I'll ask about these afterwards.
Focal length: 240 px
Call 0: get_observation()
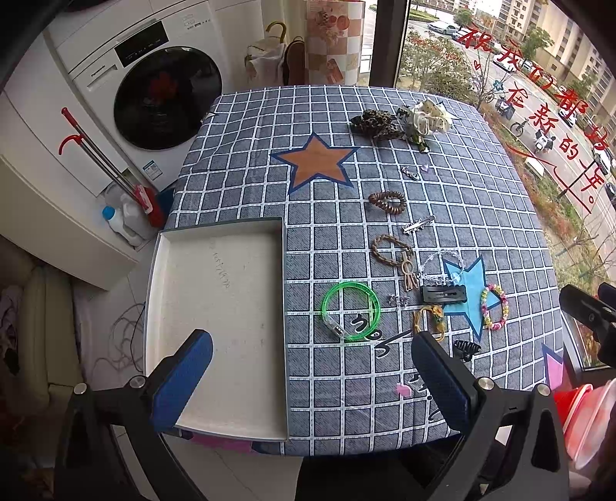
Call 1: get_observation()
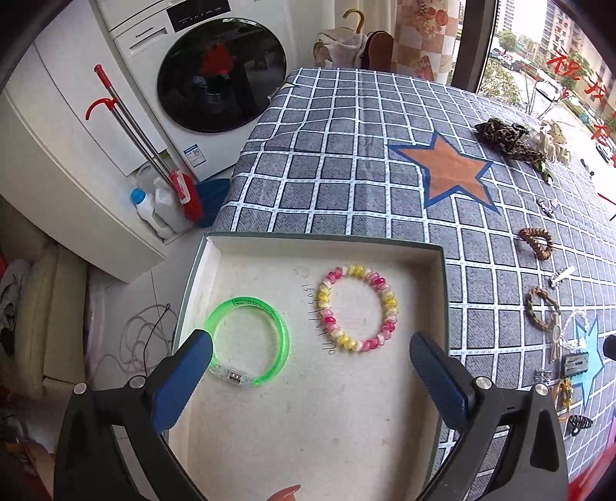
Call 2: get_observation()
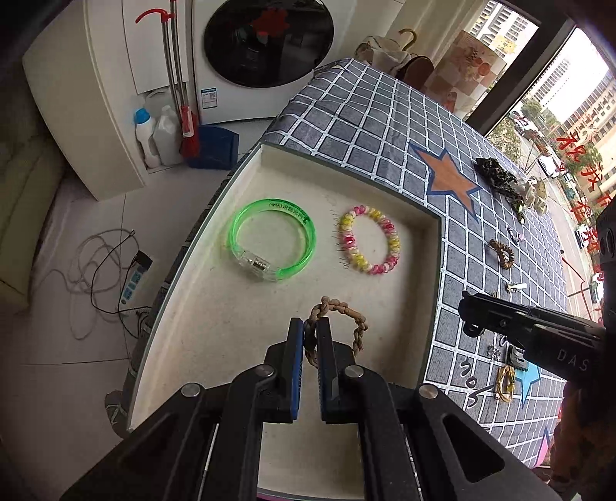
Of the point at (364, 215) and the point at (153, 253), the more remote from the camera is the point at (153, 253).
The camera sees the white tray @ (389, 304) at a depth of 22.1 cm.
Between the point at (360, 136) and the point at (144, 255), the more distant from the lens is the point at (144, 255).
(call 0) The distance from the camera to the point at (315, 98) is 47.7 cm.
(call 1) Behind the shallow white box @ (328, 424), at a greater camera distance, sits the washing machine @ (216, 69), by 43.1 cm.
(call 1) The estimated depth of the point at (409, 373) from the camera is 16.5 cm.
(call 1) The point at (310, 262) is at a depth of 21.3 cm.
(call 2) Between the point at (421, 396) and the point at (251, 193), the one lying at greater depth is the point at (251, 193).
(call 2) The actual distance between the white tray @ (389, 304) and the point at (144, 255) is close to 78.4 cm.
